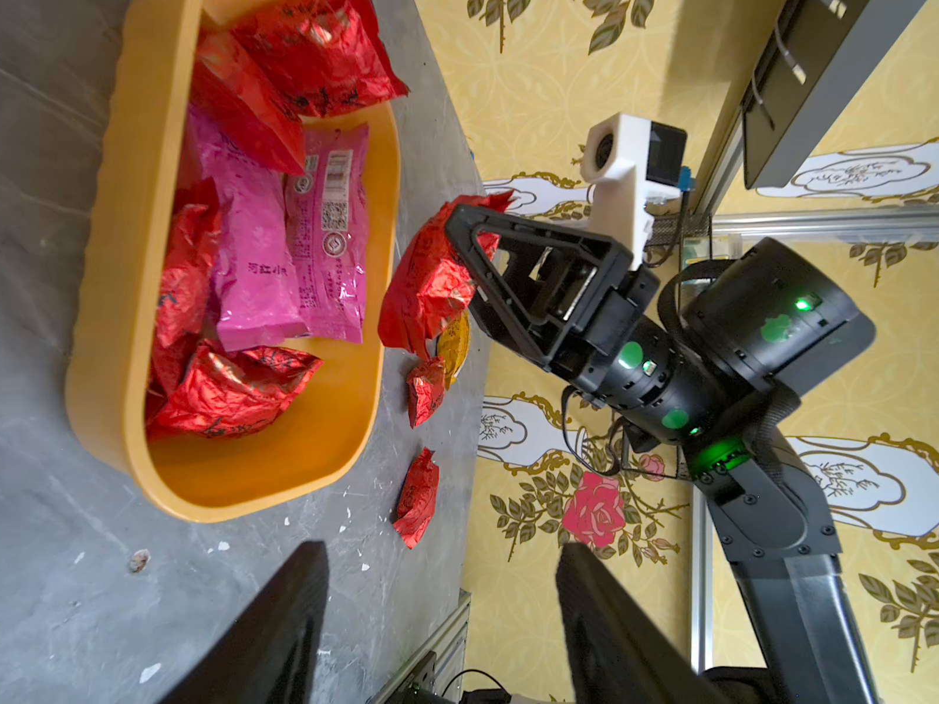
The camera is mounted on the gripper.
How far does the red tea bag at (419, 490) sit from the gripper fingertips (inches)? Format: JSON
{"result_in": 15.5}
